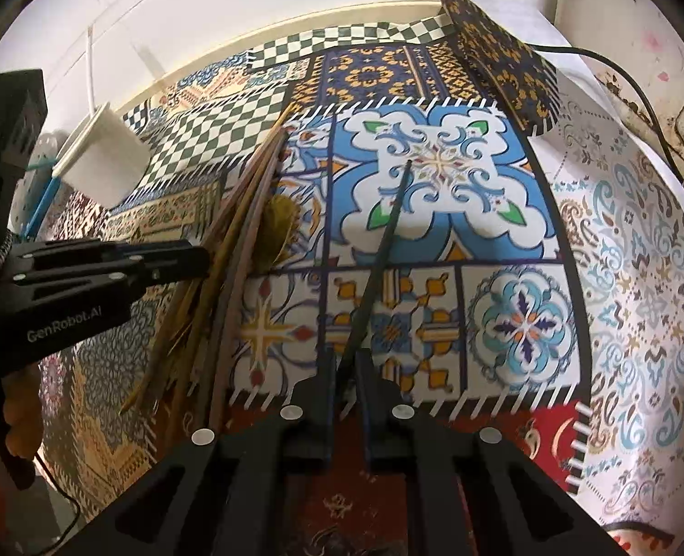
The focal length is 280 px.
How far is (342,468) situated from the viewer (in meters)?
0.111

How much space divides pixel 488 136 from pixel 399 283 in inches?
4.97

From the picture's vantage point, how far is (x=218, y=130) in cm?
21.8

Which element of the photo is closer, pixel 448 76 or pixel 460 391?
pixel 460 391

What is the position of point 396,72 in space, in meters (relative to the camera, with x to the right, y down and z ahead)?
(0.049, -0.185, 0.201)

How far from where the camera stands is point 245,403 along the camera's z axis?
0.433 feet

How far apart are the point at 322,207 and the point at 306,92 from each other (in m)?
0.136

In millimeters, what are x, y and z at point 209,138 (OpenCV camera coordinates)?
(-124, -132, 220)

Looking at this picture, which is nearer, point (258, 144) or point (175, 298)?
point (175, 298)

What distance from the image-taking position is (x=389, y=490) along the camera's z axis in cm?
10.3

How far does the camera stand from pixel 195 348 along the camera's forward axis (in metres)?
0.147

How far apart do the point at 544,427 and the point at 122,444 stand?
0.274 meters

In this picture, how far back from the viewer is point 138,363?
0.510 feet

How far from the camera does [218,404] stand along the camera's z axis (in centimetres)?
13.1

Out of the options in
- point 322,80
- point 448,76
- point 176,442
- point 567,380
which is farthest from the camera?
point 322,80

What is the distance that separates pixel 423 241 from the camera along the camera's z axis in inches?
5.56

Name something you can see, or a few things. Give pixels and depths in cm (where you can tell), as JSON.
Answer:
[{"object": "white cup", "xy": [102, 160]}, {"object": "patterned cloth", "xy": [522, 325], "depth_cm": 11.6}, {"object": "black cable", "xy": [640, 91]}, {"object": "single dark chopstick", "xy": [385, 243], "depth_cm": 14.6}]

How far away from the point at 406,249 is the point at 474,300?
0.141 ft
